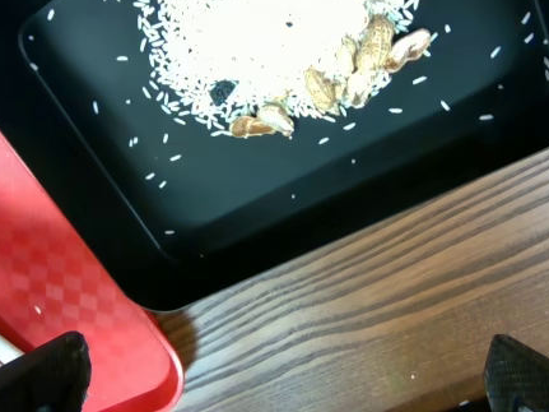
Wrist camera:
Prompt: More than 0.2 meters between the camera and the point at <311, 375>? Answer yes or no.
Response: Yes.

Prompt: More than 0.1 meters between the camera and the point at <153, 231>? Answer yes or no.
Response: Yes.

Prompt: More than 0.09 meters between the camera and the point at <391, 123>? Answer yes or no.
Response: Yes.

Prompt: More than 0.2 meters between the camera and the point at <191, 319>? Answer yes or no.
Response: Yes.

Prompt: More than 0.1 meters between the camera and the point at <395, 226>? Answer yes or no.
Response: Yes.

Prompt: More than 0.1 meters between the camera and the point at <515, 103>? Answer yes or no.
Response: Yes.

